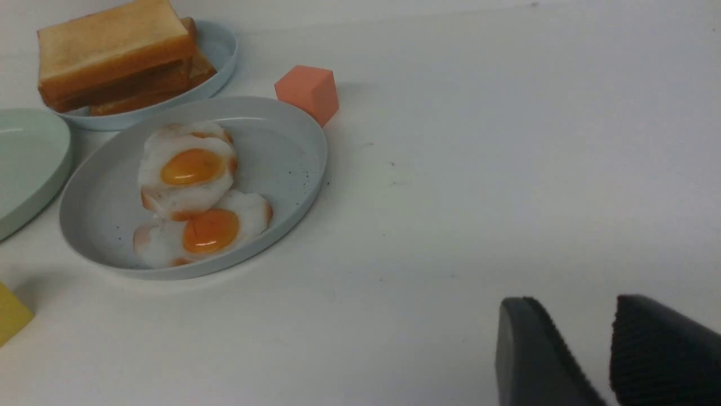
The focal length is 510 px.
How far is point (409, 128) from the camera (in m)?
0.402
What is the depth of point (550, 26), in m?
0.489
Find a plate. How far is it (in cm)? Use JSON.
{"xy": [279, 137], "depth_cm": 41.3}
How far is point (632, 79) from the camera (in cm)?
41.0
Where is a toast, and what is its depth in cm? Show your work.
Pixel: (126, 40)
Opposite edges: (39, 70), (180, 20)
Span in pixels = √((180 - 39)² + (70 - 20)²) = 150 px
Physical span ≈ 12.3 cm
Distance = focal length × physical span / span in pixels = 510 × 12.3 / 150 = 41.8 cm
